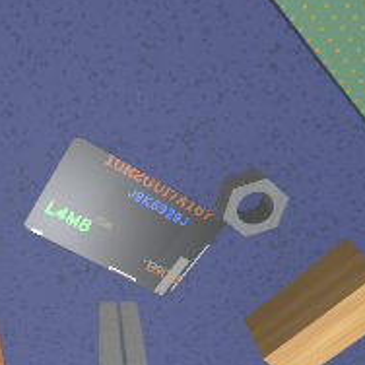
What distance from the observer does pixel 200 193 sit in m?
0.199

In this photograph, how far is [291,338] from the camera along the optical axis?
0.677 ft

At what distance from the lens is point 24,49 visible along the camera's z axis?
157 millimetres

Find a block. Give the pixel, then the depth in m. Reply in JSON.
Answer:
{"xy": [325, 311], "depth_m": 0.204}

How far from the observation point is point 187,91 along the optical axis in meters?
0.179

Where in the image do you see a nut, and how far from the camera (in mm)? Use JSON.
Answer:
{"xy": [259, 212], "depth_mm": 202}

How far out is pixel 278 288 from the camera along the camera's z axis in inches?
9.05

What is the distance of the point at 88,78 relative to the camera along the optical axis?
0.167 metres

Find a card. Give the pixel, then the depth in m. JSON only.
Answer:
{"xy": [123, 218], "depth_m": 0.195}
